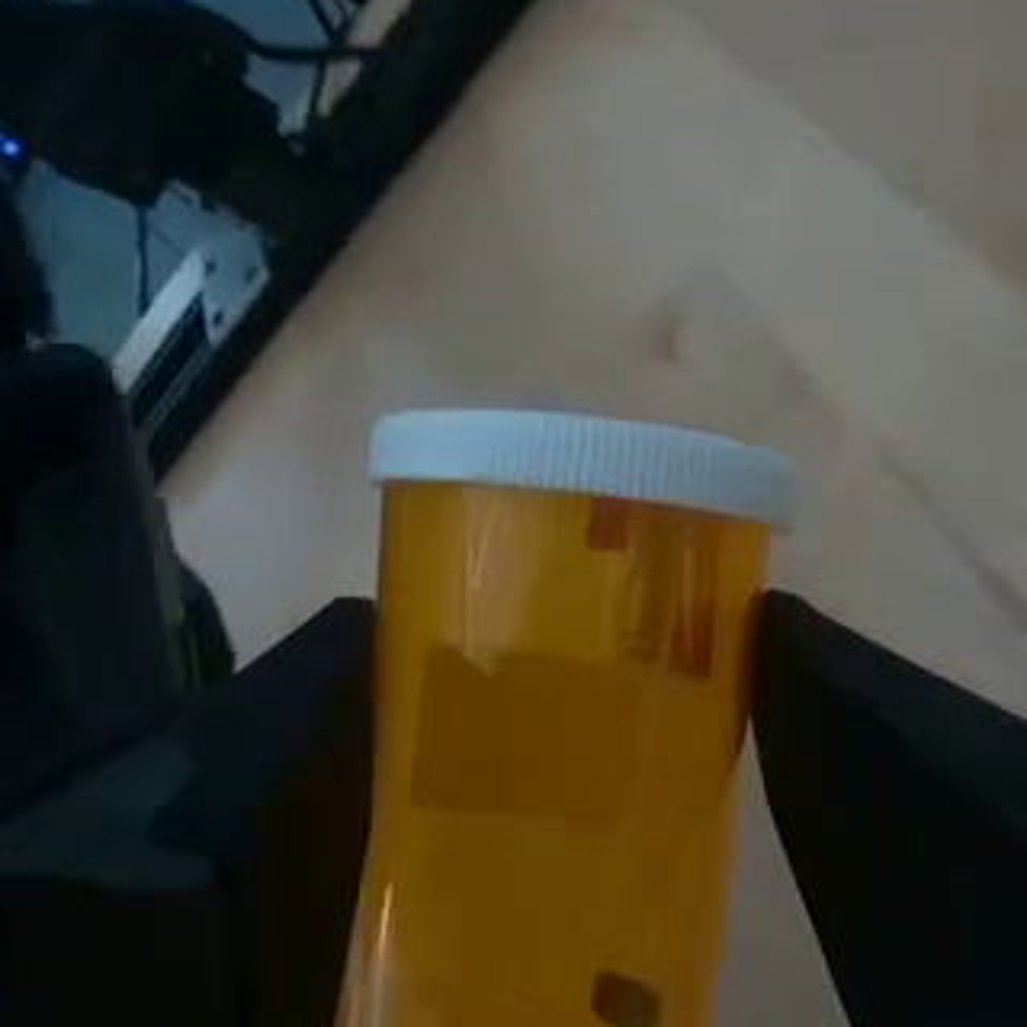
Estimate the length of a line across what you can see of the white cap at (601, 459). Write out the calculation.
True span ≈ 4.0 cm
Edge pixels: (374, 437), (792, 479)
Span in pixels = √((792 − 374)² + (479 − 437)²) = 420 px
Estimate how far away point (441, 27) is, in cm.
44.5
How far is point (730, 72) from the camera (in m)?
0.32
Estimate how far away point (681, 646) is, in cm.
9.2
